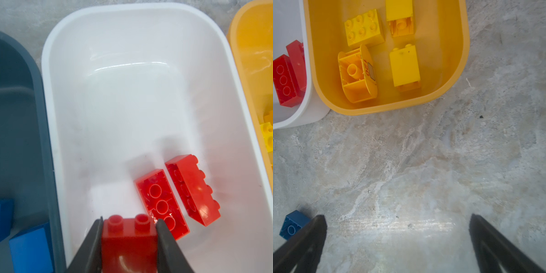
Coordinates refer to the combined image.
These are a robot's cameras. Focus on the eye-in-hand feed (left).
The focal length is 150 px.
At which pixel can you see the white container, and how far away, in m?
[126, 94], 0.187 m

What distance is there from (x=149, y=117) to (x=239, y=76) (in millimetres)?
93

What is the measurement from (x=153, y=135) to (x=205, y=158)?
6.8cm

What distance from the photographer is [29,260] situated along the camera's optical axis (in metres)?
0.132

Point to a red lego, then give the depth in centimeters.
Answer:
(129, 239), 7.6 centimeters

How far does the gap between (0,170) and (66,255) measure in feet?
0.379

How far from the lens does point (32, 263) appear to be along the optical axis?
132mm

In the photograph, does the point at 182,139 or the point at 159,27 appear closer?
the point at 159,27

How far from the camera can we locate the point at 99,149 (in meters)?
0.172

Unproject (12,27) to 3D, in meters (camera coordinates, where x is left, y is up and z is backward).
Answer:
(0.150, 0.122, -0.180)

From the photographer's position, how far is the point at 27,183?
0.153m

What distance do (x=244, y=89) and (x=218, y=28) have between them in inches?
2.27

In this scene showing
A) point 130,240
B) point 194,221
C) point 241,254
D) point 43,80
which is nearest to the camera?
point 130,240

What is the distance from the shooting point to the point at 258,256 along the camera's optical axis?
132mm

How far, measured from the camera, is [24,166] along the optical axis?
6.07 inches

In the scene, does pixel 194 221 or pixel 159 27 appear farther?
pixel 194 221

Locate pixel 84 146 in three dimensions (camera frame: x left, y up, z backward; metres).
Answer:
(0.058, -0.011, -0.168)

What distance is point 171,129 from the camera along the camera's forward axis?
0.626ft

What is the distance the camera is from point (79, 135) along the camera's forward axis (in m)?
0.167
